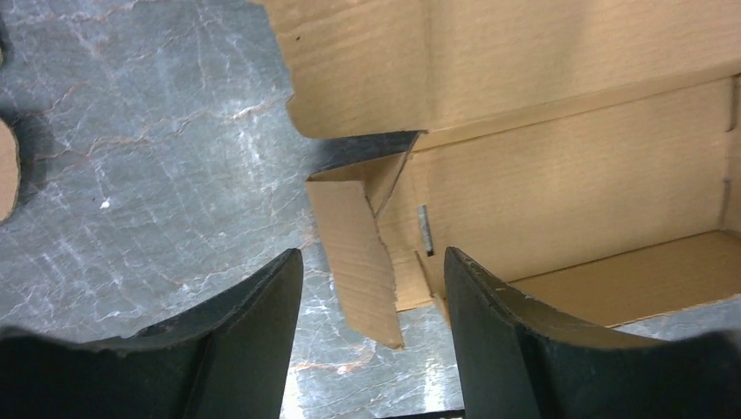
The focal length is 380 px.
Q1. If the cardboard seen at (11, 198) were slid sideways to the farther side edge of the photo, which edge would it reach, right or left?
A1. right

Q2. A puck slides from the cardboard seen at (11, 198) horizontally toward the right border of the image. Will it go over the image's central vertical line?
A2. yes

